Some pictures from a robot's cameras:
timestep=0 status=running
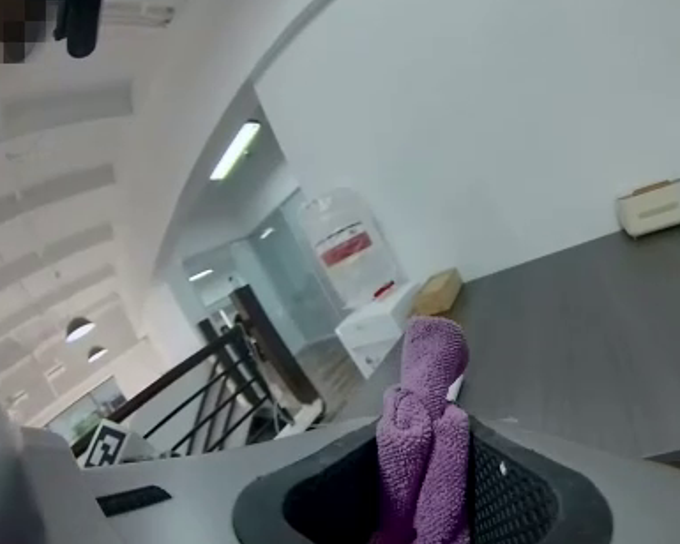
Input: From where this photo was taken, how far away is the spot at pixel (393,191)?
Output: 102.0 centimeters or so.
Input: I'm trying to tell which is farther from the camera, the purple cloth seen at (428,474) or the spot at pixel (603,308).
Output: Looks like the spot at pixel (603,308).
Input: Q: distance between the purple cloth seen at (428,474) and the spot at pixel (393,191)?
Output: 103.8 centimeters or so.
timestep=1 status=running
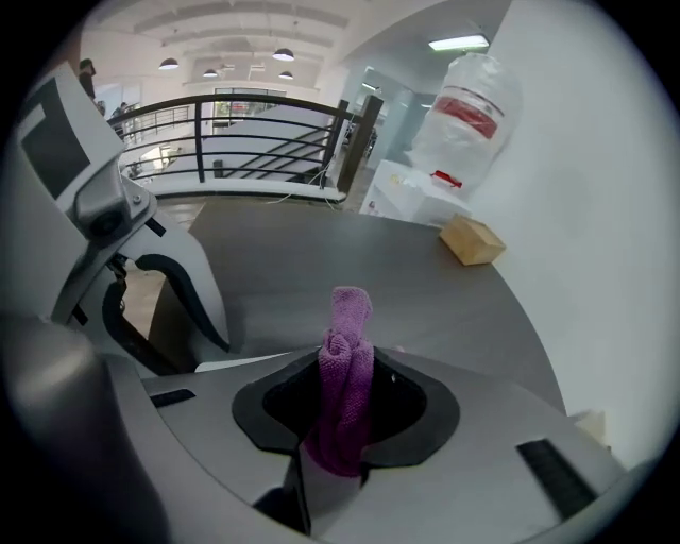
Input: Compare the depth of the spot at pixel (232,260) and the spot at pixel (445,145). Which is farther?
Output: The spot at pixel (445,145) is deeper.
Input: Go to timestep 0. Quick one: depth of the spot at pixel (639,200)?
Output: 38.7 centimeters from the camera.
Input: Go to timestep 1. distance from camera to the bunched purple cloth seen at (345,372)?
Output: Looks like 7.9 centimeters.
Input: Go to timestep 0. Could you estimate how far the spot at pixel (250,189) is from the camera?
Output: It's roughly 400.8 centimeters from the lens.
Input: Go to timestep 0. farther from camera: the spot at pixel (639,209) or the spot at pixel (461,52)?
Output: The spot at pixel (461,52) is further away.
